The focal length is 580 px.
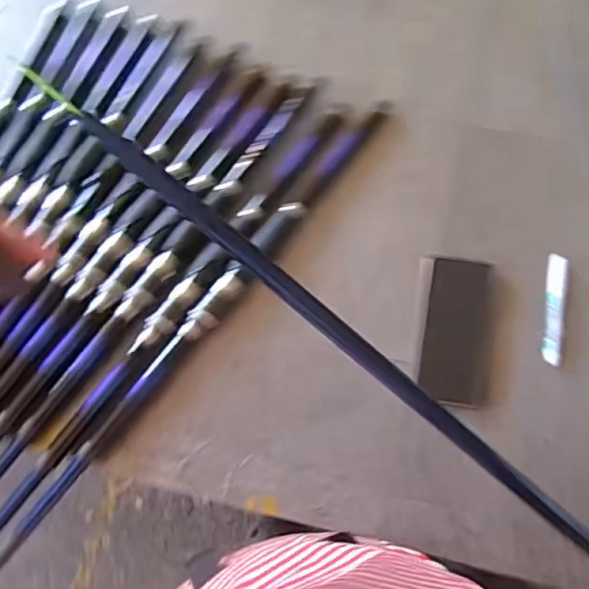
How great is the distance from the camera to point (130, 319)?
0.627 m

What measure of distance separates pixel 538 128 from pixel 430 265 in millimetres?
227

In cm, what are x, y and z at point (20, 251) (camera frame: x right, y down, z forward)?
(-14.1, -2.3, 30.9)

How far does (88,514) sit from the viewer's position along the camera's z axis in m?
1.324

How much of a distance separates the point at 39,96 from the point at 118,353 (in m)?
0.363

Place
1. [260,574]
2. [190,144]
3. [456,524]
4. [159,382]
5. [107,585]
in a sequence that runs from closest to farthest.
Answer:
[260,574]
[456,524]
[159,382]
[190,144]
[107,585]

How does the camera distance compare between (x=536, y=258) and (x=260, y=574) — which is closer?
(x=260, y=574)

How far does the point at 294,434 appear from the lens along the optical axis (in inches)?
23.22

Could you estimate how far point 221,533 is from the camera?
1.294 metres

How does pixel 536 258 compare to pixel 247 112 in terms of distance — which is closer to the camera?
pixel 536 258

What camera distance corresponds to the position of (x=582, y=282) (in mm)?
615

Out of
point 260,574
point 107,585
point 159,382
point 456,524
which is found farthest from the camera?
point 107,585

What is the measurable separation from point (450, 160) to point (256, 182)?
0.746ft

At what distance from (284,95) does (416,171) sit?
19.3cm

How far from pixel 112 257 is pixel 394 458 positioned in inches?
14.63

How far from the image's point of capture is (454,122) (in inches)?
26.99

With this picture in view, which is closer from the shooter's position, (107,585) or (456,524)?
(456,524)

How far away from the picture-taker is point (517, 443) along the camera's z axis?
0.571 metres

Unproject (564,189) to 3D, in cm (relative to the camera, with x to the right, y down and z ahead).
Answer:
(31.2, -12.1, 65.6)

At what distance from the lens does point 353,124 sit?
697mm

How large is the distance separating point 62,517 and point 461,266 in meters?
1.115

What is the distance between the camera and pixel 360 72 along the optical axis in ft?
2.395

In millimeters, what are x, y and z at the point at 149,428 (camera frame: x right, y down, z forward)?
(-148, 137, 607)
